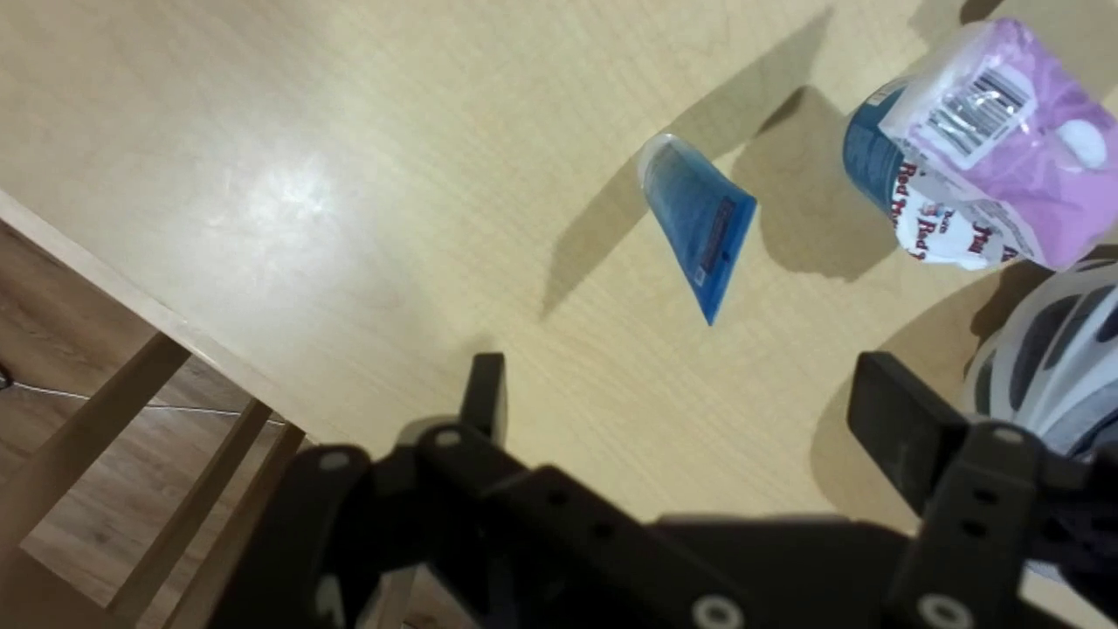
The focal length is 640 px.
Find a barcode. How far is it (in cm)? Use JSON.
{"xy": [976, 114], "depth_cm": 26.6}
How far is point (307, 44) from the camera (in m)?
0.333
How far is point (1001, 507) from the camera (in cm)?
9.1
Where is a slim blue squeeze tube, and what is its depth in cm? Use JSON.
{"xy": [704, 208], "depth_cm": 26.6}
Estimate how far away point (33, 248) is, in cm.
119.9
